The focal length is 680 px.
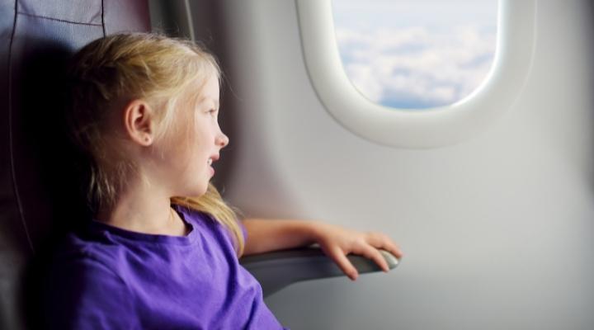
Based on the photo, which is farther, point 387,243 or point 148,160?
point 387,243

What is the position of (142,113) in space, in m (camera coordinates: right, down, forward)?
(-0.23, -0.08, 1.01)

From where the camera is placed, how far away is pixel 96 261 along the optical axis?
3.12 feet

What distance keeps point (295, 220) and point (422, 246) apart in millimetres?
303

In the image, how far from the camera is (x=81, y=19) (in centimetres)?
107

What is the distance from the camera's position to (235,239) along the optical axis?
131cm

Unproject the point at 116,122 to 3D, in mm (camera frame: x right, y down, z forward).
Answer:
(-268, -63, 1008)

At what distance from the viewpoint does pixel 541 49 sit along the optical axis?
4.48 feet

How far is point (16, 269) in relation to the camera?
90 centimetres

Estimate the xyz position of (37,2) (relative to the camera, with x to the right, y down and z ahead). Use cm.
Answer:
(-37, -23, 96)

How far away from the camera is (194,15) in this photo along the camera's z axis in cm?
143

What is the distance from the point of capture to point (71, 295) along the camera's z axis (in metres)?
0.91

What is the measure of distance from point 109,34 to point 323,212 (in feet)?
2.00

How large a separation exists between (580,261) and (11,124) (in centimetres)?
117

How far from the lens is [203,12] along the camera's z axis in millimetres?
1425

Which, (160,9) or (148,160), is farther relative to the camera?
(160,9)

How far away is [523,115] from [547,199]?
19cm

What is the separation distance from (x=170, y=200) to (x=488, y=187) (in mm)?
681

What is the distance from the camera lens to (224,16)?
1.41 m

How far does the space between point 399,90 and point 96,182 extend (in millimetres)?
696
